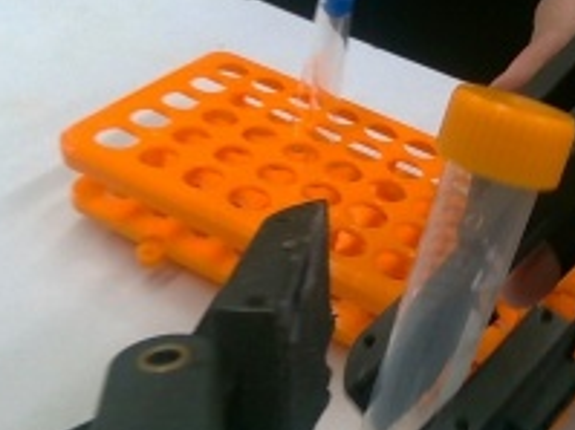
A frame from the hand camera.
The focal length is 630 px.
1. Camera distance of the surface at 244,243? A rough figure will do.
Around 26 centimetres.
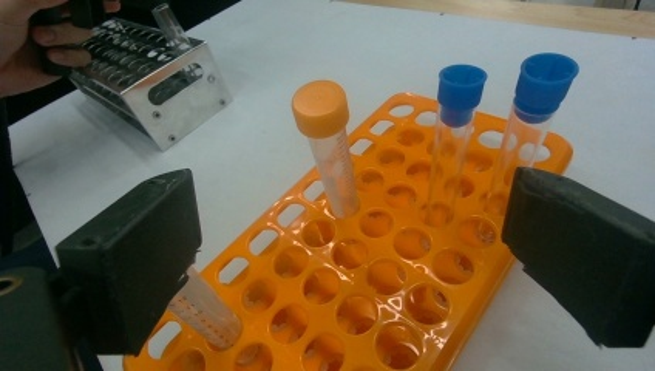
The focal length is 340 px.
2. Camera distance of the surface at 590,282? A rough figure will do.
Around 7 centimetres.
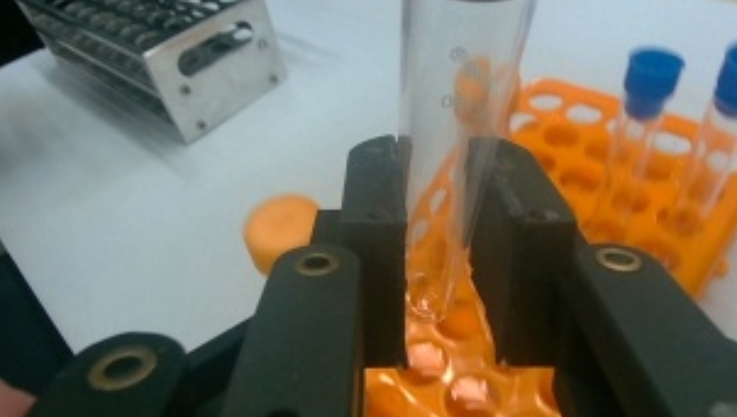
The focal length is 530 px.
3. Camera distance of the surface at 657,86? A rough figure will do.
Around 16 centimetres.
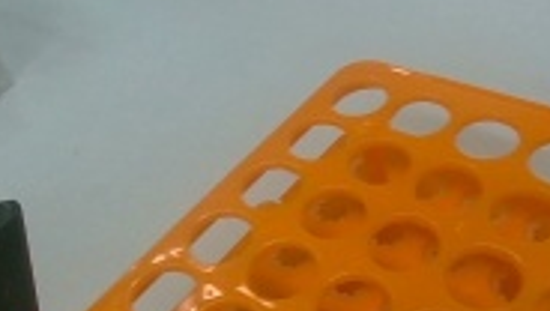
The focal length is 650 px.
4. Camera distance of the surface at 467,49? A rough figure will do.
Around 30 centimetres.
